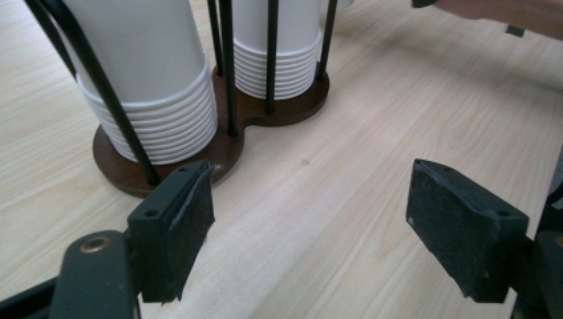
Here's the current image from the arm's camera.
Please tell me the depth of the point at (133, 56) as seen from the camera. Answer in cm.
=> Approximately 13.8 centimetres.
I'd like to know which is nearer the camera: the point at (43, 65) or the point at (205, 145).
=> The point at (205, 145), I think.
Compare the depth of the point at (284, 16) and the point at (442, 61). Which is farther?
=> Probably the point at (442, 61).
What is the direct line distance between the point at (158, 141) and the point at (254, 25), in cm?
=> The distance is about 10.1 centimetres.
